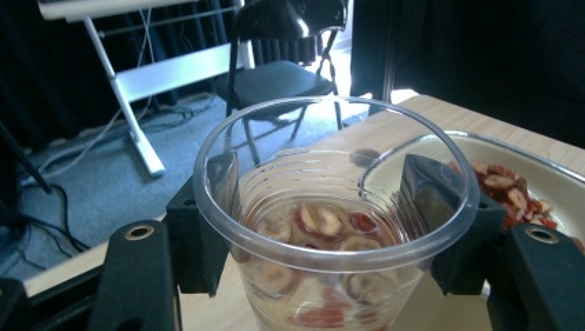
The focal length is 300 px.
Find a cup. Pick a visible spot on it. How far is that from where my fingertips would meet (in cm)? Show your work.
Where the fingertips would meet: at (317, 185), depth ≈ 11.4 cm
Cup: at (313, 265), depth ≈ 6.1 cm
Ahead = object depth - fingertip depth = 6.1 - 11.4 = -5.3 cm
Right of the fingertips ≈ -0.5 cm
Down from the fingertips ≈ 1.3 cm
Straight-line distance = sqrt(ahead^2 + right^2 + down^2) = sqrt((-5.3)^2 + (-0.5)^2 + 1.3^2) = 5.5 cm
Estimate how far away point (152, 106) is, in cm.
188.1
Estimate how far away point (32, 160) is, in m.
1.589
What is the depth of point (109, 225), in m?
1.210
